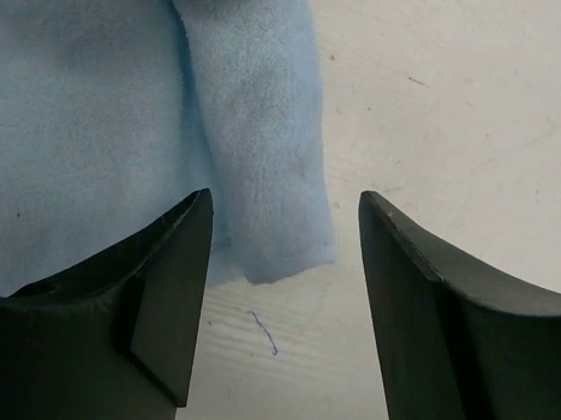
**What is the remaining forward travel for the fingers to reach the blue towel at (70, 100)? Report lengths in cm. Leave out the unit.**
5.5

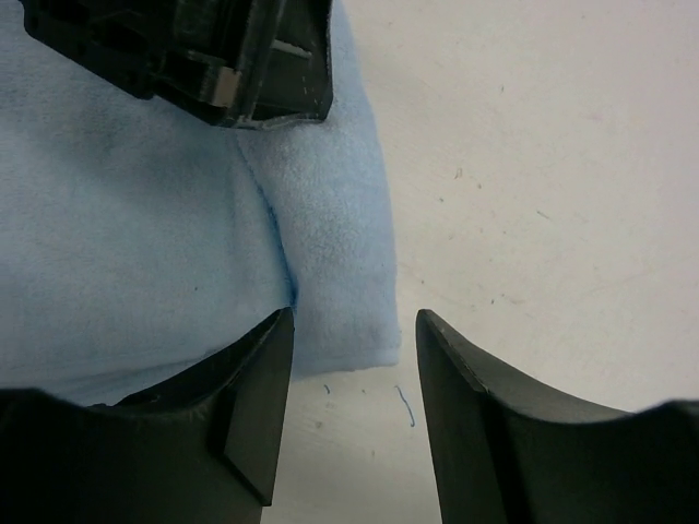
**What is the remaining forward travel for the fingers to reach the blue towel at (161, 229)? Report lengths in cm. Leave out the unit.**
5.5

